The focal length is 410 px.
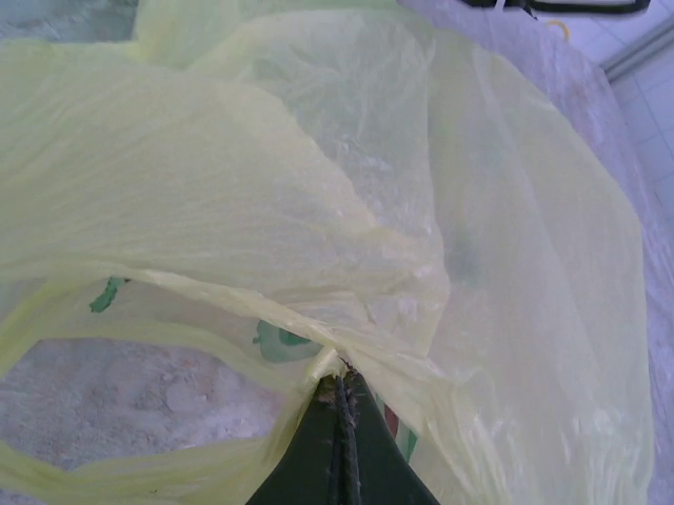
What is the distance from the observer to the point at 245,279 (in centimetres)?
20.5

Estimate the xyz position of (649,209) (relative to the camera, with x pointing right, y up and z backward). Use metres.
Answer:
(0.445, 0.064, -0.580)

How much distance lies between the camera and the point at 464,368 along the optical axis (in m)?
0.266

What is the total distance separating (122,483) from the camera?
5.83 inches

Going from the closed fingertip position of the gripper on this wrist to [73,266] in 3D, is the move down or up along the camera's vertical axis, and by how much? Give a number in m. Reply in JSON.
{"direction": "up", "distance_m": 0.028}

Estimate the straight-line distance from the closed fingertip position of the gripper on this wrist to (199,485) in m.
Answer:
0.102

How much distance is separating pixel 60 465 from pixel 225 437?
59mm

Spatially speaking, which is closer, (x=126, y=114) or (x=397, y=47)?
(x=126, y=114)

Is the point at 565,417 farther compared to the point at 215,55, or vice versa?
the point at 565,417

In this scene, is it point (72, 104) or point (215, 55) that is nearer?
point (72, 104)

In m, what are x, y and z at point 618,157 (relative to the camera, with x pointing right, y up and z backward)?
(0.408, 0.140, -0.589)

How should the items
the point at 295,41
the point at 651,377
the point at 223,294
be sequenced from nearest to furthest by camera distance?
the point at 223,294 → the point at 295,41 → the point at 651,377

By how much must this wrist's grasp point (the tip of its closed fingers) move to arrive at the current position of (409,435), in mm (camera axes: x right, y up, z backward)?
(38, -65, -127)

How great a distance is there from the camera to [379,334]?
9.25 inches

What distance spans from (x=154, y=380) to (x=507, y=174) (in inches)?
13.56

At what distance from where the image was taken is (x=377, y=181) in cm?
28.6

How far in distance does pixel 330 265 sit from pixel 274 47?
6.23 inches

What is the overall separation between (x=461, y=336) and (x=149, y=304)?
19.6cm

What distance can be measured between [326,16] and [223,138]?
0.538 feet

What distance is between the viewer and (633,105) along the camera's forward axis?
742mm

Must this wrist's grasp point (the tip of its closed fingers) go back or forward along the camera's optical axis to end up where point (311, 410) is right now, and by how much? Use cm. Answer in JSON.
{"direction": "back", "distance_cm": 2.1}

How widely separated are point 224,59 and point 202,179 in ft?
0.293

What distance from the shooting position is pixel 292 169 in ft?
0.807

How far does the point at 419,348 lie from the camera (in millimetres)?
250

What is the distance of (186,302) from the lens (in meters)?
0.187

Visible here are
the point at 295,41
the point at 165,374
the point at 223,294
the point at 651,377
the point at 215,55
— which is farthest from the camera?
the point at 651,377

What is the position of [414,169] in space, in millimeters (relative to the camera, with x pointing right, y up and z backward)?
(59, 64, -312)
